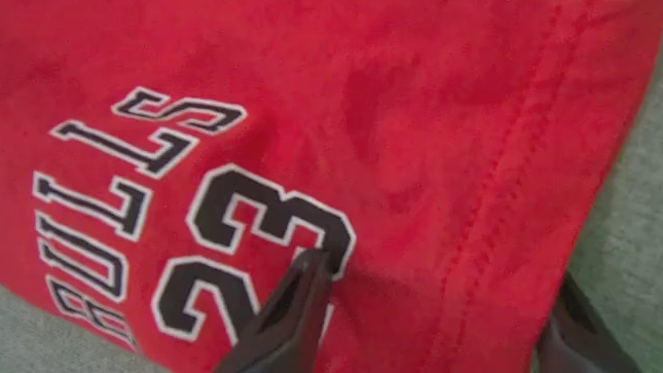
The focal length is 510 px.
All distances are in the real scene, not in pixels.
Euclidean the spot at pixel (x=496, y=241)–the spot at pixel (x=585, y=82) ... 0.036 m
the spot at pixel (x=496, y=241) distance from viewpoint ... 0.099 m
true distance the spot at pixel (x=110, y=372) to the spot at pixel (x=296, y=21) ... 0.132 m
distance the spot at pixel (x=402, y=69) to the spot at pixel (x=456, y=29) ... 0.014 m
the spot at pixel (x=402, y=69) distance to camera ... 0.114 m
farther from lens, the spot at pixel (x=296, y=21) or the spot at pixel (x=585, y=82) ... the spot at pixel (x=296, y=21)
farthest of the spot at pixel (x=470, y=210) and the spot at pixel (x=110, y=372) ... the spot at pixel (x=110, y=372)
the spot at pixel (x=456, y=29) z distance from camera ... 0.108 m
